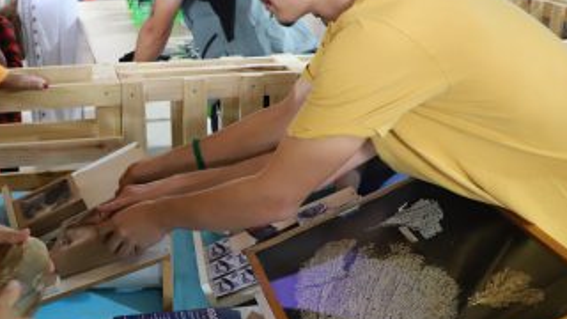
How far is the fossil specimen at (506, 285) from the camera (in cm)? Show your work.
Edges: (469, 300), (544, 293)
True size ≈ 9.7 cm
Apparent size = √((544 - 469)² + (300 - 293)²) = 75 px
Focal length ≈ 750 px
Distance = focal length · true size / apparent size = 750 · 9.7 / 75 = 97.0 cm
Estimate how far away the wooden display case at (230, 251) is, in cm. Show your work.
Edges: (194, 252), (359, 198)
True size ≈ 37.1 cm
Apparent size = √((359 - 194)² + (252 - 198)²) = 174 px
Distance = focal length · true size / apparent size = 750 · 37.1 / 174 = 159.9 cm
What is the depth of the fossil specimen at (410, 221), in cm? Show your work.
Edges: (383, 222), (442, 222)
True size ≈ 9.1 cm
Apparent size = 442 - 383 = 59 px
Distance = focal length · true size / apparent size = 750 · 9.1 / 59 = 115.7 cm
